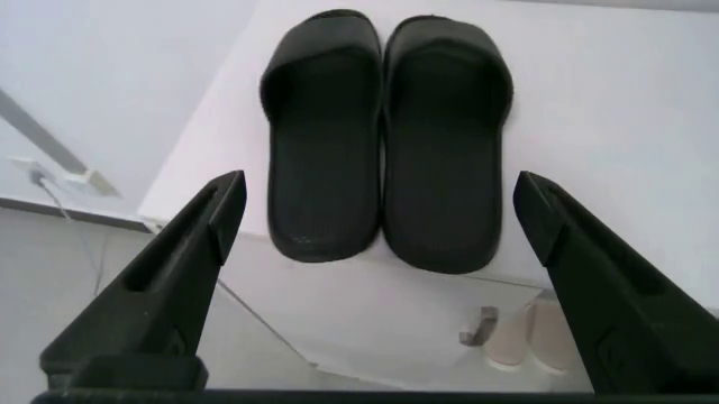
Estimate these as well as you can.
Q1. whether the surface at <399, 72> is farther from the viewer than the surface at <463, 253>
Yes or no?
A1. yes

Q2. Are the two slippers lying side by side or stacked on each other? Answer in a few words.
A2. Side by side

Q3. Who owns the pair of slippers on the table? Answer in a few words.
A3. Can't tell from the photo

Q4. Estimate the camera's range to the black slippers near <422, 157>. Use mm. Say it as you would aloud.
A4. two hundred forty-nine millimetres

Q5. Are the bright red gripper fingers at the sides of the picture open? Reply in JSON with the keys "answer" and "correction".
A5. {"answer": "The two gripper fingers are apart", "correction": "The gripper fingers are black, not bright red"}

